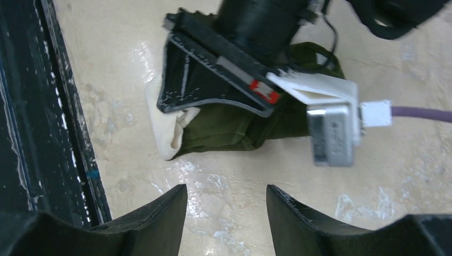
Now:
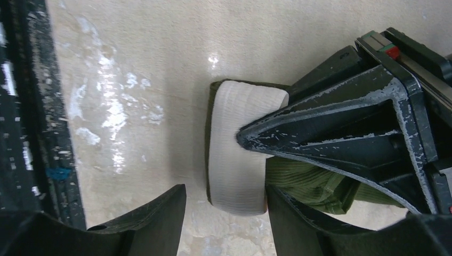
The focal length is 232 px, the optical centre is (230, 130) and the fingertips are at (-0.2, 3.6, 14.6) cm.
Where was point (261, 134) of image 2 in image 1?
[162, 97]
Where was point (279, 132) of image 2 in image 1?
[168, 92]
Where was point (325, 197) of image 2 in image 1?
[238, 138]
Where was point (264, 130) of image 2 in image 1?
[162, 95]
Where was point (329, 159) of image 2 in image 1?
[202, 99]
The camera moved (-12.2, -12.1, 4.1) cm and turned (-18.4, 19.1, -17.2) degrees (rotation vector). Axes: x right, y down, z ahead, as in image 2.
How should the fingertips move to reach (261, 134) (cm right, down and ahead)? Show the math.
Same point in image 1: (162, 97)
Lens distortion: small
Without the rotation = (162, 97) rotated by (18.4, -19.1, 17.2) degrees = (80, -40)
Disparity in x = 80 - 261 = -181 px
Pixels from centre = 80 - 230 = -150 px
Depth = (focal length · move right - pixels from centre · move ahead) / disparity = (232 · (-12.2) - (-150) · 4.1) / (-181) = (-2830.4 - (-615)) / (-181) = -2215.4 / (-181) = 12.2 cm
Right of the camera = (x - centre x) · depth / focal length = (261 - 230) · 12.2 / 232 = 1.6 cm
Down from the camera = (y - centre y) · depth / focal length = (134 - 130) · 12.2 / 232 = 0.2 cm
From the fingertips = (right, down, depth) - fingertips = (1.6, 0.2, 12.2) - (-0.2, 3.6, 14.6) = (1.8, -3.4, -2.4) cm
Between the fingers? no
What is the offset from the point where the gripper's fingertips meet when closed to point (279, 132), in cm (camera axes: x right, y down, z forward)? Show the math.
Same point in image 1: (168, 92)
Lens distortion: small
Without the rotation = (168, 92) rotated by (18.4, -19.1, 17.2) degrees = (90, -43)
Disparity in x = 90 - 279 = -189 px
Pixels from centre = 90 - 230 = -140 px
Depth = (focal length · move right - pixels from centre · move ahead) / disparity = (232 · (-12.2) - (-140) · 4.1) / (-189) = (-2830.4 - (-574)) / (-189) = -2256.4 / (-189) = 11.9 cm
Right of the camera = (x - centre x) · depth / focal length = (279 - 230) · 11.9 / 232 = 2.5 cm
Down from the camera = (y - centre y) · depth / focal length = (132 - 130) · 11.9 / 232 = 0.1 cm
From the fingertips = (right, down, depth) - fingertips = (2.5, 0.1, 11.9) - (-0.2, 3.6, 14.6) = (2.7, -3.5, -2.7) cm
Between the fingers? no
